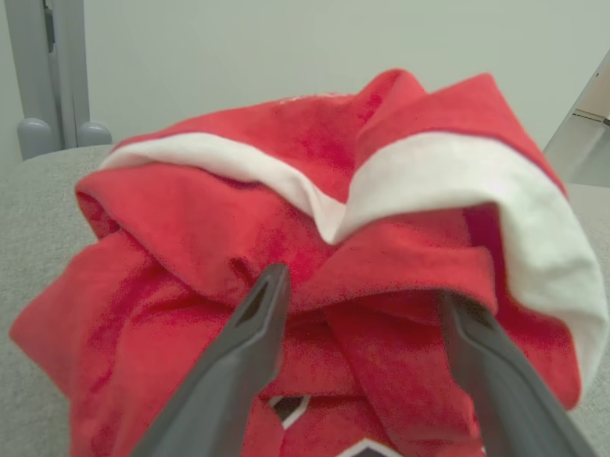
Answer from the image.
Q: So is the point at (14, 149) further from the camera than 40cm, would you say? Return a boolean.
A: True
Q: Compare the depth of the point at (368, 344) and the point at (557, 16); which is closer to the camera?
A: The point at (368, 344)
Q: What is the distance between the camera and the point at (575, 93) in centimetres?
A: Around 81.6cm
Q: I want to know how far the point at (28, 272) is from the camera. (Unit: centimetres)
A: Around 22.8cm
